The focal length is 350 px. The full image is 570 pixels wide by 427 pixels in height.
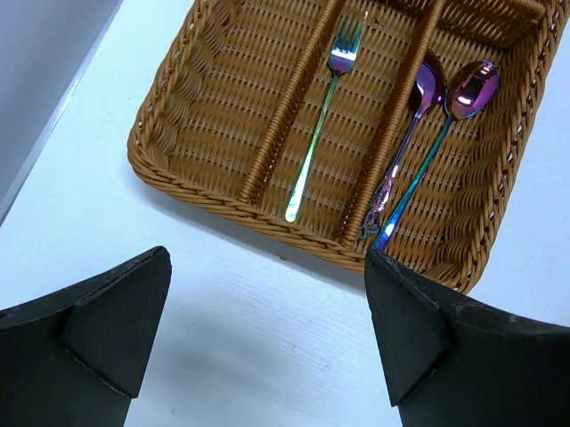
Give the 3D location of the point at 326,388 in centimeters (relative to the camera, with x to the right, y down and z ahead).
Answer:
(4.3, 15.2, 30.9)

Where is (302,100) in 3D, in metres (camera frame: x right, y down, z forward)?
(0.023, -0.109, 0.328)

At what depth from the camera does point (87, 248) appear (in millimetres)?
318

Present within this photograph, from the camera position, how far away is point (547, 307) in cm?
32.4

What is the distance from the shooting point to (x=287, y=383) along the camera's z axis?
1.012 ft

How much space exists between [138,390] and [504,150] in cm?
30.5

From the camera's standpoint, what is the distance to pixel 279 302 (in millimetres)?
317

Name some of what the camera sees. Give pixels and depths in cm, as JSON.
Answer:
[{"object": "brown woven wicker tray", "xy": [156, 169], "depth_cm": 26.5}]

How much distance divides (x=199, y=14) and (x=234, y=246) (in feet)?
0.655

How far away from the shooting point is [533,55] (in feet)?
0.952

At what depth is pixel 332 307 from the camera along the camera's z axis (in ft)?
1.042

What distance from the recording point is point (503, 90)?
318mm

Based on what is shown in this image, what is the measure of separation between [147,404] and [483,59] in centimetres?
45.7

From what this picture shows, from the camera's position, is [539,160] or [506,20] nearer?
[506,20]

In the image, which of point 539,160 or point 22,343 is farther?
point 539,160

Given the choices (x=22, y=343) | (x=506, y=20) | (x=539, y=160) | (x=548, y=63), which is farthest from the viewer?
(x=539, y=160)

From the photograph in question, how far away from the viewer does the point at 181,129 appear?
32.3 centimetres

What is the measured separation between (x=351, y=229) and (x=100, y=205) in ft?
0.752
